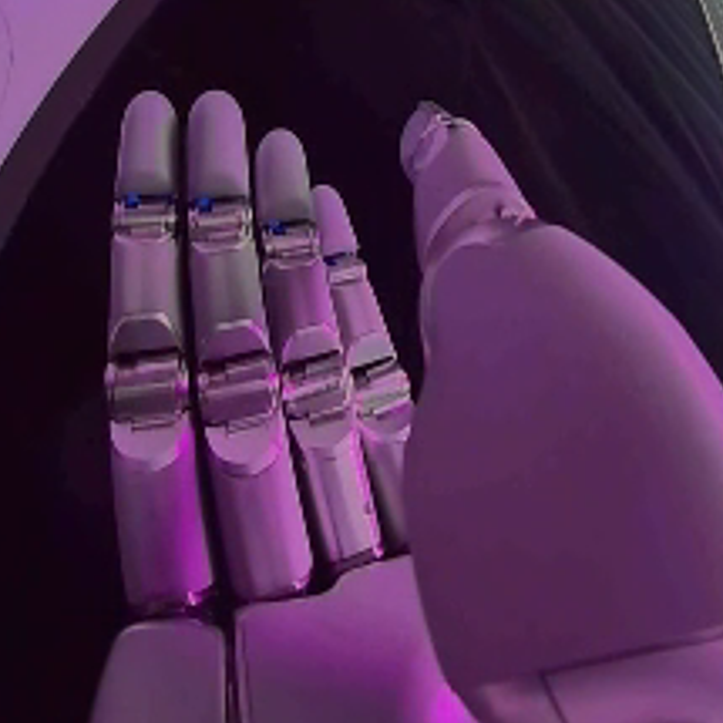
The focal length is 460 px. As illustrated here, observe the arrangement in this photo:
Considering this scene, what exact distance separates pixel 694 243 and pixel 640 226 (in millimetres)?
237

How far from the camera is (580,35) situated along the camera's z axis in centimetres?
91.6

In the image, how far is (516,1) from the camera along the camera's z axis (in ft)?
2.722

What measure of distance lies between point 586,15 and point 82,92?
122.9 centimetres

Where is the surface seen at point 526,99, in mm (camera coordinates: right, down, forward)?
(301, -396, 750)

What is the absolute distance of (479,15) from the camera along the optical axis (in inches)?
29.68

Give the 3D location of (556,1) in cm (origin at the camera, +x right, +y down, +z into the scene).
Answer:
(46.7, -72.9, 91.3)

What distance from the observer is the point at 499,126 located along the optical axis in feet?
2.270

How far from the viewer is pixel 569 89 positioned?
2.708 ft

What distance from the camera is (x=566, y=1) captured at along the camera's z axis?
940 mm

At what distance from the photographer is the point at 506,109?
0.713m

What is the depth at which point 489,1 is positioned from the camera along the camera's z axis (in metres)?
0.785

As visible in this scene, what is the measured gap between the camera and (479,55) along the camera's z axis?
0.718 metres

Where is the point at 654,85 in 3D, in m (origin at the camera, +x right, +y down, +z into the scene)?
(0.840, -0.644, 1.027)
